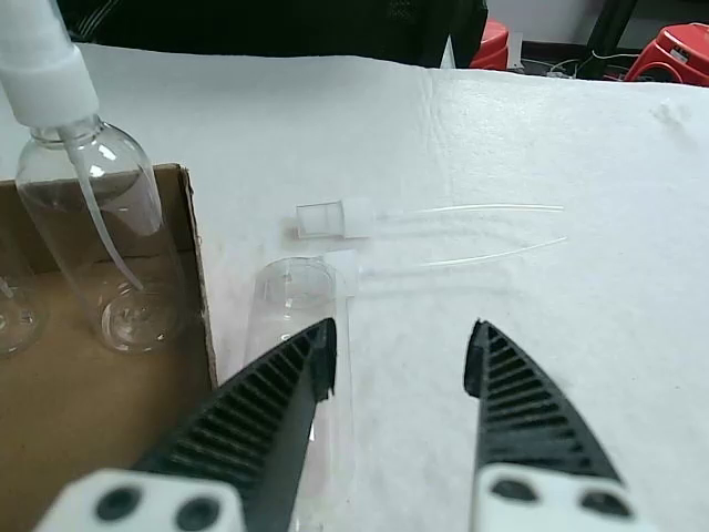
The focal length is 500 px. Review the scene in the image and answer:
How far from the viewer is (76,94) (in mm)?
140

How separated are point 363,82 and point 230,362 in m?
0.28

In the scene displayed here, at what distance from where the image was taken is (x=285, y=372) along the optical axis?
0.371ft

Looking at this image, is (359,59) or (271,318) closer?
(271,318)

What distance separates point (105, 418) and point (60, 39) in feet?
0.45

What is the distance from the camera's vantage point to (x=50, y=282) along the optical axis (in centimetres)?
23.7

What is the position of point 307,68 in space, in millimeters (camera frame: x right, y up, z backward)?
(-46, 164, -416)

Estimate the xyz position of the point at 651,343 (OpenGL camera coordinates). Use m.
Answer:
(0.145, -0.038, -0.251)

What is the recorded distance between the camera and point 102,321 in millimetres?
210

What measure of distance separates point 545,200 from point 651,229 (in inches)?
2.61

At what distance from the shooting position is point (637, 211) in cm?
32.5

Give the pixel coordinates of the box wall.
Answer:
(199, 266)

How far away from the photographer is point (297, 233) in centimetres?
28.1

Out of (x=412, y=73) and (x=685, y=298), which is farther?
(x=412, y=73)

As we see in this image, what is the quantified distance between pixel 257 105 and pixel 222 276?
0.557 feet

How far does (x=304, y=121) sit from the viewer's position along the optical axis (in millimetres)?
360

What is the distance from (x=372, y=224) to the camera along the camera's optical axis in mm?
288

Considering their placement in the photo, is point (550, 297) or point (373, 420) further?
point (550, 297)
